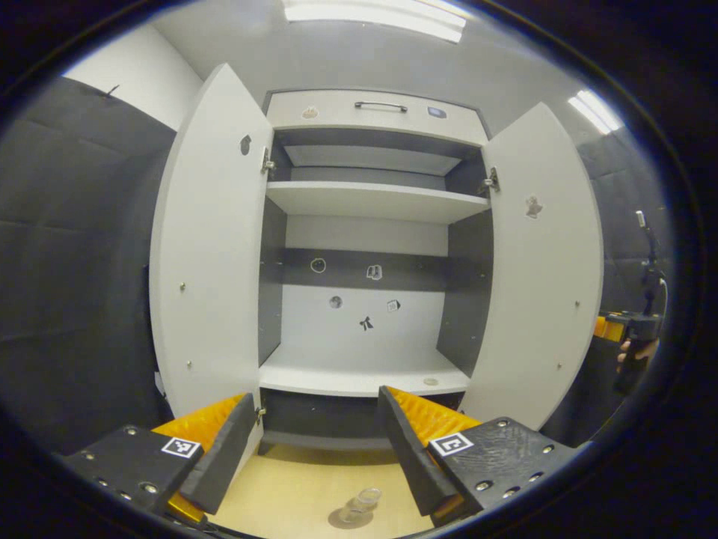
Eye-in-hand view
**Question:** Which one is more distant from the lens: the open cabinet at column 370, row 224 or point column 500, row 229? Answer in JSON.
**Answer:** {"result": "open cabinet at column 370, row 224"}

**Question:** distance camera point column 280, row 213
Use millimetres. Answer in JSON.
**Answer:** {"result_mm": 614}

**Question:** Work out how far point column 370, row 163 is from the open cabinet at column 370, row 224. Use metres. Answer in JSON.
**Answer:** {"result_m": 0.215}

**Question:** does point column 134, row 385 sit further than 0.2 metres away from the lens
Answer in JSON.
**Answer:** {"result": true}

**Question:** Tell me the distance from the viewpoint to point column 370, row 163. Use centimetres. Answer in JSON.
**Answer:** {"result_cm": 65.9}

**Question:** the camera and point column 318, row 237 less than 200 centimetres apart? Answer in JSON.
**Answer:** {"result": true}

